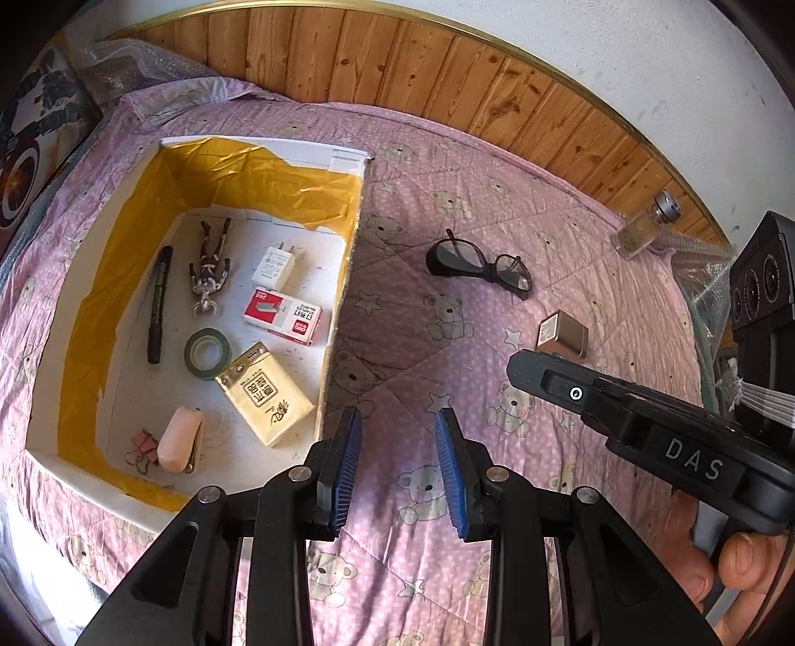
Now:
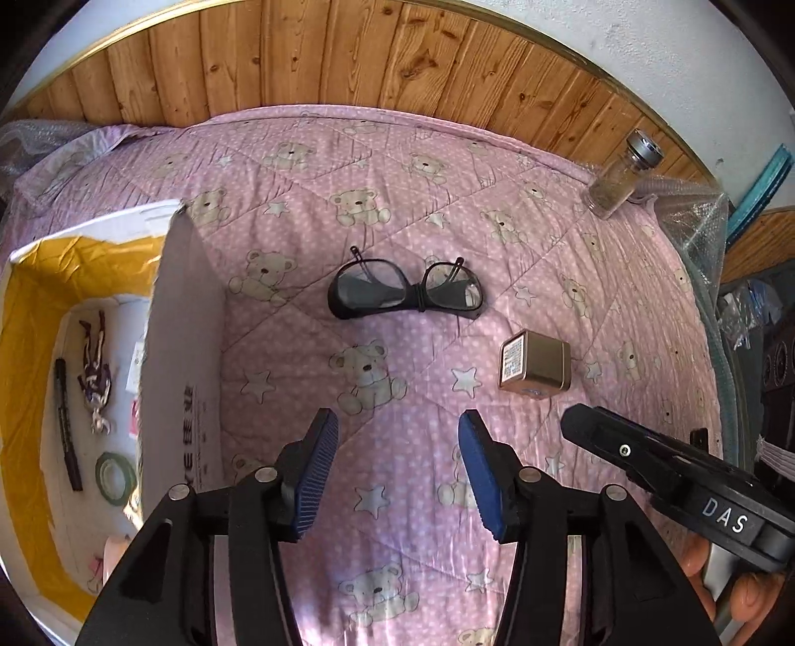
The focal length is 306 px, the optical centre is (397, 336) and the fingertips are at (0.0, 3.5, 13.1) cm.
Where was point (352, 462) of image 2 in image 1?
[431, 373]
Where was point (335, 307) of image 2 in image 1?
[432, 265]
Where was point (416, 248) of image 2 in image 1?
[488, 243]
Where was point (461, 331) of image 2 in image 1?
[513, 305]
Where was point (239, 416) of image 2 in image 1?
[349, 322]
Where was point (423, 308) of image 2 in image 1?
[493, 280]
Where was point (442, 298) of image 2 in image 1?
[506, 278]
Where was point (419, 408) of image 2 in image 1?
[481, 347]
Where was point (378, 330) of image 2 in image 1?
[459, 289]
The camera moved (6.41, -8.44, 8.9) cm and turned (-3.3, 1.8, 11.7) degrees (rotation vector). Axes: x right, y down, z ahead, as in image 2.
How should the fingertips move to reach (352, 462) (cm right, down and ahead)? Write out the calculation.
Same point in image 1: (431, 373)
Lens distortion: too large to triangulate
Estimated depth ≈ 22.0 cm
Right of the camera ≈ -3.5 cm
Down from the camera ≈ 9.7 cm
From the fingertips = (right, down, depth) - fingertips = (-3.5, 9.7, 22.0) - (0.0, 3.5, 13.1) = (-3.5, 6.2, 8.9) cm
Would closing now pinch that exact spot? no
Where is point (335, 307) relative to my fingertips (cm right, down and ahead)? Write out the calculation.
Same point in image 1: (432, 265)
Lens distortion: small
With the camera's turn undone = (432, 265) rotated by (3.3, -1.8, -11.7) degrees = (406, 242)
Shift in x = 406 - 335 = 71 px
Pixels from centre = 406 - 397 = 9 px
Depth = (focal length · move right - pixels from centre · move ahead) / shift = (306 · 6.41 - 9 · 8.9) / 71 = (1961.46 - 80.1) / 71 = 1881.36 / 71 = 26.5 cm
Right of the camera ≈ -5.5 cm
Down from the camera ≈ -2.6 cm
From the fingertips = (right, down, depth) - fingertips = (-5.5, -2.6, 26.5) - (0.0, 3.5, 13.1) = (-5.5, -6.1, 13.4) cm
Would closing now pinch that exact spot? no
